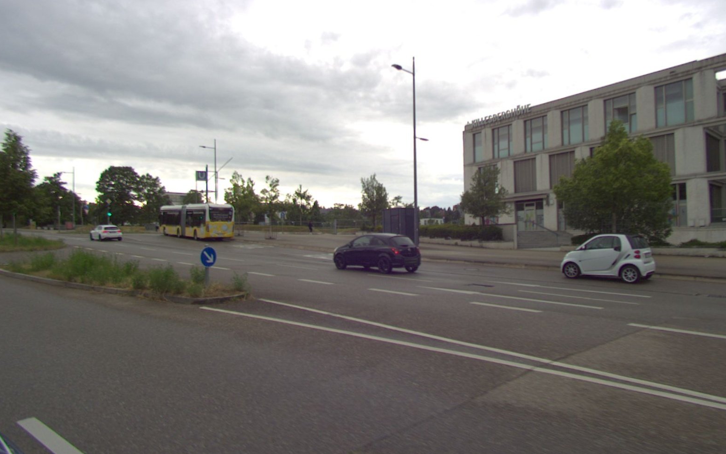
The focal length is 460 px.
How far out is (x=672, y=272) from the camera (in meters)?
16.0

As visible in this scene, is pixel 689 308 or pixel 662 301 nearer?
pixel 689 308

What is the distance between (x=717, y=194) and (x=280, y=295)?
4248 cm

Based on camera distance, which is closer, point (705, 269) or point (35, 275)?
point (35, 275)

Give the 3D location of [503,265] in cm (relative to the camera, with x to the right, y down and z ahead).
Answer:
(611, 160, 1991)

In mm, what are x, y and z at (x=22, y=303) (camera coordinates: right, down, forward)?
(-6822, 1489, 9524)

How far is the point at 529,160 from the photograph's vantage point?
47151 millimetres

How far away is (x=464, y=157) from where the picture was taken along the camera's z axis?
5409cm

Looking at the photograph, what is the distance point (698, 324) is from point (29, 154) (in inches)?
1434

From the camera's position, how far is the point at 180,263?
2138 cm

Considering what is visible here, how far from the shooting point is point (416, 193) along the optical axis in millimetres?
24419

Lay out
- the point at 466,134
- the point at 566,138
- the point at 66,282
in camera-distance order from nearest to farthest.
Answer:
the point at 66,282, the point at 566,138, the point at 466,134

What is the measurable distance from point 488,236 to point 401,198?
44629mm

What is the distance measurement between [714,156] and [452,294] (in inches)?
1512

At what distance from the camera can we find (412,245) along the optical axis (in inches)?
637

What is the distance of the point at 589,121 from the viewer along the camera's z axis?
136 feet

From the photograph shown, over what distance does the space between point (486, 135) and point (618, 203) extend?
34.6 meters

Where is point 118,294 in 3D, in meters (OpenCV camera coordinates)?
(-5.28, 1.41, 10.19)

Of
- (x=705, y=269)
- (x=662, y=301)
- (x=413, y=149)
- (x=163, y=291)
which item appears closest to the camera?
(x=163, y=291)

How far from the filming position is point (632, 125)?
3888cm

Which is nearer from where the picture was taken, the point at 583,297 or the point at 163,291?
the point at 163,291

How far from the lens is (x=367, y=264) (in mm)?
17770

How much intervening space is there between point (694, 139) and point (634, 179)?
23645 mm
